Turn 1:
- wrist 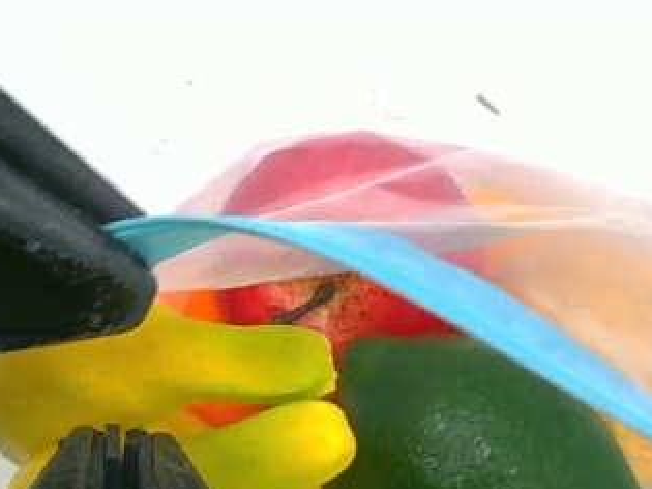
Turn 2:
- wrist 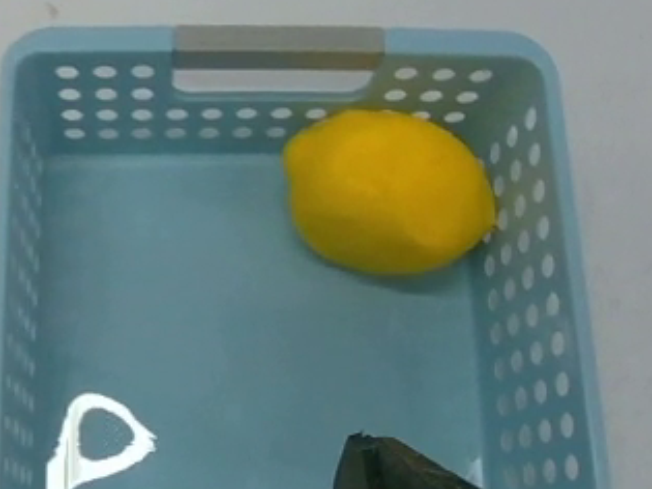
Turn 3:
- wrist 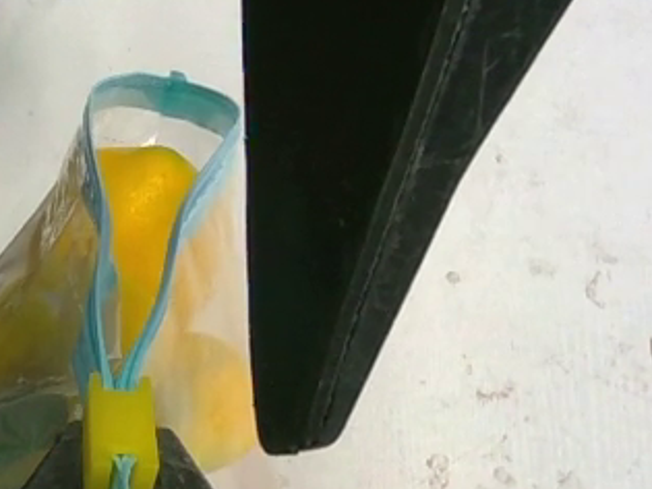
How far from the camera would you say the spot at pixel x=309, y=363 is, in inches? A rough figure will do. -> 4 inches.
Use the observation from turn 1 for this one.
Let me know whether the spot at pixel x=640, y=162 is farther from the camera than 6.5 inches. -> Yes.
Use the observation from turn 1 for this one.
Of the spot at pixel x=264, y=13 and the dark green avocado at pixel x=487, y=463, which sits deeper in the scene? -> The spot at pixel x=264, y=13 is the farther one.
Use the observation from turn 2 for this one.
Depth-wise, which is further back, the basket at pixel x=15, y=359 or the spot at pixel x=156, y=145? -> I'd go with the spot at pixel x=156, y=145.
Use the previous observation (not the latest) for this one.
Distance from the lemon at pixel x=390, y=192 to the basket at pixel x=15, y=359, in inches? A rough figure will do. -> My estimate is 6 inches.
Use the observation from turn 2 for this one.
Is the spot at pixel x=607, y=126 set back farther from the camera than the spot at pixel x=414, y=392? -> Yes.
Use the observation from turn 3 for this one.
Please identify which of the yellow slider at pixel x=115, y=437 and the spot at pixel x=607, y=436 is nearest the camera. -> The yellow slider at pixel x=115, y=437 is closer.
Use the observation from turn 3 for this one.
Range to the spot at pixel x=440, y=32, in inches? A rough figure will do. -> The depth is 4 inches.
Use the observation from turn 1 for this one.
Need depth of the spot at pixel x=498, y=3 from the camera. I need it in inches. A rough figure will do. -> About 16 inches.
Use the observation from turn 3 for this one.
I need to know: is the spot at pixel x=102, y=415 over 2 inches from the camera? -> Yes.
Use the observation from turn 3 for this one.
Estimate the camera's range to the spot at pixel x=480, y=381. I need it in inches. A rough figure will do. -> About 18 inches.
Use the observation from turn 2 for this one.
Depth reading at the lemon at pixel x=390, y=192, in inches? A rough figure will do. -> It's 14 inches away.
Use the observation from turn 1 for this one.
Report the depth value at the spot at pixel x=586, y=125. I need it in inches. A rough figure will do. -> The camera is 15 inches from the spot at pixel x=586, y=125.
